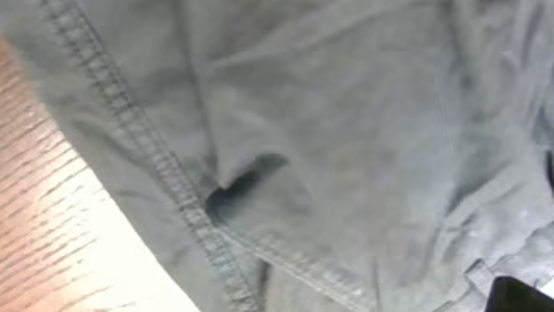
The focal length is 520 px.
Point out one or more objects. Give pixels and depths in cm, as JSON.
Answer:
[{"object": "grey garment", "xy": [358, 87], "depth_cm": 20.7}]

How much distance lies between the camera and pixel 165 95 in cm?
20.6

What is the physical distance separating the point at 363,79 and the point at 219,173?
72 mm

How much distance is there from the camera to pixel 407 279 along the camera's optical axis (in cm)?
25.1

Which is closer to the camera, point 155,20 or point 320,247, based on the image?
point 155,20

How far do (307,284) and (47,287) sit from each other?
0.396 ft

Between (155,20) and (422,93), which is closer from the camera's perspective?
(155,20)

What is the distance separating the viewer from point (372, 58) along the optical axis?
204 mm

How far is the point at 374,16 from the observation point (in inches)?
7.78

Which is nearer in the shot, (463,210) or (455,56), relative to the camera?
(455,56)

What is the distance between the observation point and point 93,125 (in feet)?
0.672

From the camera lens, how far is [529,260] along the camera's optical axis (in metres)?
0.272

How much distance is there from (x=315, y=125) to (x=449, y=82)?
59mm

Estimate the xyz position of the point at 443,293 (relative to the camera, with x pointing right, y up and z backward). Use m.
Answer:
(0.079, -0.066, -0.262)

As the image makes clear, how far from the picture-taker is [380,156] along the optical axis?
0.223 meters

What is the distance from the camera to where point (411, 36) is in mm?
205

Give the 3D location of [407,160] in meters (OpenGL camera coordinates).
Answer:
(0.055, -0.002, -0.228)

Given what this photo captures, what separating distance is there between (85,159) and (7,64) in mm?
49
